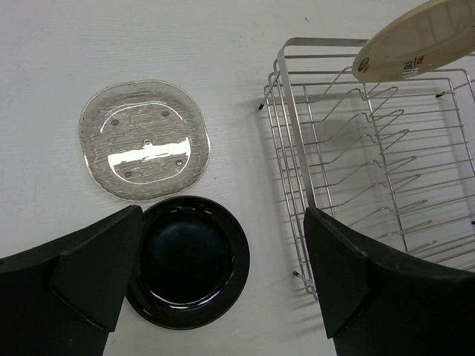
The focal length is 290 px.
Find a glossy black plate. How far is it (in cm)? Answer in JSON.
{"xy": [190, 259], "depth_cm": 34.4}
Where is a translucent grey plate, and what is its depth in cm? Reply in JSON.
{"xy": [145, 139], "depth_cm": 36.0}
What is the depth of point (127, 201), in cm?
34.3
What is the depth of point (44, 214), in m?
0.317
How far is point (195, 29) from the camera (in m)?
0.407
